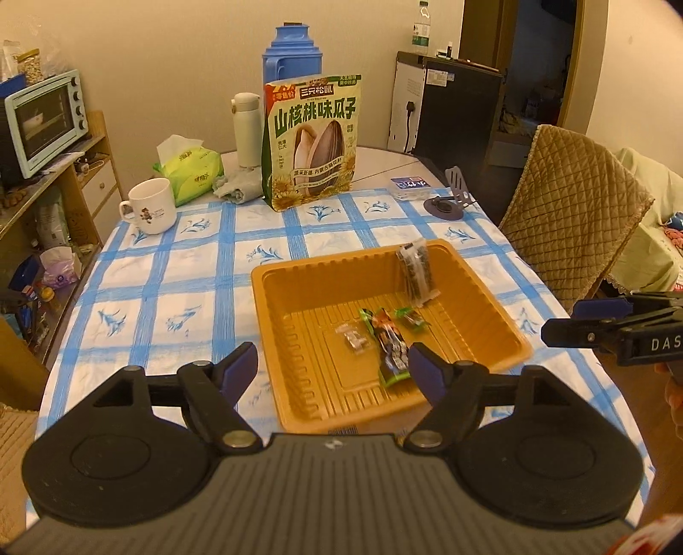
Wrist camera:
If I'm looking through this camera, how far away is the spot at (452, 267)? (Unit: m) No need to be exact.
about 0.42 meters
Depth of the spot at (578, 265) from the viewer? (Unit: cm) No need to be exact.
about 71 centimeters
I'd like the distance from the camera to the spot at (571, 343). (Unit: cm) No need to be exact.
about 16 centimeters
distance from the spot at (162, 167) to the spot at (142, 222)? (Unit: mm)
about 147 millimeters
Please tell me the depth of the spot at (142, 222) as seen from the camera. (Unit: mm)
about 505 millimeters
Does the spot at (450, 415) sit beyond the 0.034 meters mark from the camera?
yes
